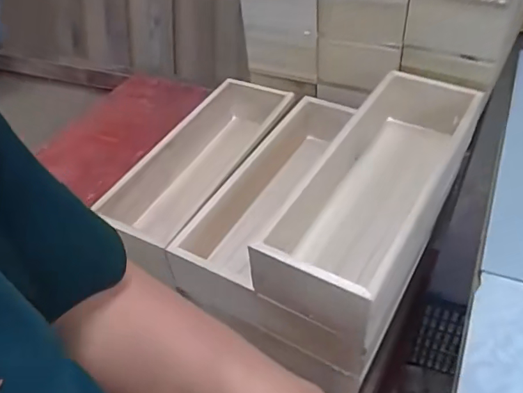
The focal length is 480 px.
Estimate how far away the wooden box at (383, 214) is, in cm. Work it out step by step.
Opposite edges: (429, 80), (302, 316)
Physical size ≈ 25.0 cm
Apparent size = √((429 − 302)² + (316 − 80)²) = 268 px
Distance from the camera = focal length × physical size ÷ apparent size = 480 × 25.0 ÷ 268 = 44.8 cm
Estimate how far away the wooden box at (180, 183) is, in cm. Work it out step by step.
Opposite edges: (245, 82), (129, 258)
Physical size ≈ 25.4 cm
Apparent size = √((245 − 129)² + (258 − 82)²) = 211 px
Distance from the camera = focal length × physical size ÷ apparent size = 480 × 25.4 ÷ 211 = 57.8 cm
